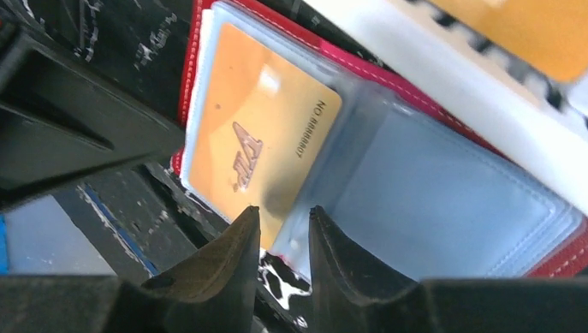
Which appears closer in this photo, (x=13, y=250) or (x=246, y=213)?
(x=246, y=213)

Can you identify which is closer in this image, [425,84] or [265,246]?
[425,84]

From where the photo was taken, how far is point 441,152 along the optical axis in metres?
0.113

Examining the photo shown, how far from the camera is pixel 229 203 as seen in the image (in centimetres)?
17.4

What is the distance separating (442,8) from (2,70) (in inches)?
4.90

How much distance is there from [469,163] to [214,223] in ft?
0.520

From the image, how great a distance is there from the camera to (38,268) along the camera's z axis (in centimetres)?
44.5

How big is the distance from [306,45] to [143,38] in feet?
0.313

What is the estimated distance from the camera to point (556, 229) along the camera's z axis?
103 millimetres

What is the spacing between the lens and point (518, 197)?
0.347ft

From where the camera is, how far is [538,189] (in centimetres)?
10.2

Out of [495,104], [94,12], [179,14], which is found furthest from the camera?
[94,12]

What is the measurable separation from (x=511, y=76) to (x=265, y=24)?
0.083m

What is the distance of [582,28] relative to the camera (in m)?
0.073

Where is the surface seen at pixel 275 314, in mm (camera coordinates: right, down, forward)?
(-12, 92, 230)

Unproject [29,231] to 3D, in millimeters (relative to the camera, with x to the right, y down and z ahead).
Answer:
(-295, 73, 406)

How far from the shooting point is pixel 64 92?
0.133m

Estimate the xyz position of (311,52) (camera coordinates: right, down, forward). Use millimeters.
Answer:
(6, -38, 124)

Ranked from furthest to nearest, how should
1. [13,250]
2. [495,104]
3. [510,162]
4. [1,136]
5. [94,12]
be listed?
[13,250], [94,12], [1,136], [510,162], [495,104]

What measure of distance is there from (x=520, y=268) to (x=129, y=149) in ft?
0.496

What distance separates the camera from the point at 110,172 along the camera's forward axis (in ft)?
0.519

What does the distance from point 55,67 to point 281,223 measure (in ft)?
0.339

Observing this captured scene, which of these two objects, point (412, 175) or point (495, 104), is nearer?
point (495, 104)
